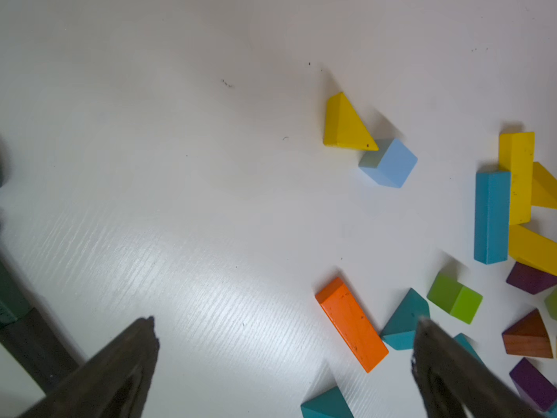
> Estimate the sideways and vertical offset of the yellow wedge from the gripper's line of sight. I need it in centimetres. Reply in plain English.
Pointing the fingers straight at the yellow wedge calls for a shift of 4.8 cm to the right and 3.3 cm up.
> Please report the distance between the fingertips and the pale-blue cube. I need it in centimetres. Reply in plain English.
Right now, the pale-blue cube is 16.5 cm from the gripper tips.
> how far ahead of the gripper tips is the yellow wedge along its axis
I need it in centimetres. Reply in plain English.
Looking down the gripper's axis, the fingertips are behind the yellow wedge by 14.3 cm.
